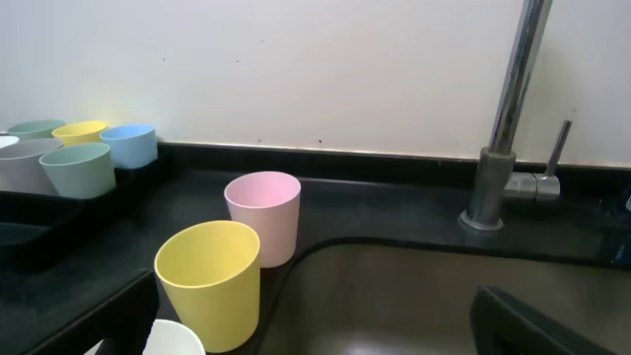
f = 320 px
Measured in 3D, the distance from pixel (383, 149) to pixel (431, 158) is 6.9 centimeters.
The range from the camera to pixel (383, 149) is 48.0 centimeters.
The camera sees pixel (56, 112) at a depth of 56.4 centimeters.
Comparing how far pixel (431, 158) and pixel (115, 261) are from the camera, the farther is pixel (431, 158).
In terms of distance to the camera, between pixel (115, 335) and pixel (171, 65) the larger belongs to pixel (171, 65).
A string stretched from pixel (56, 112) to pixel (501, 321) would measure 71.2 centimeters.
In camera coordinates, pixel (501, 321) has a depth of 8.2 centimeters.
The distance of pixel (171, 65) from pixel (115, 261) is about 29.4 centimeters.
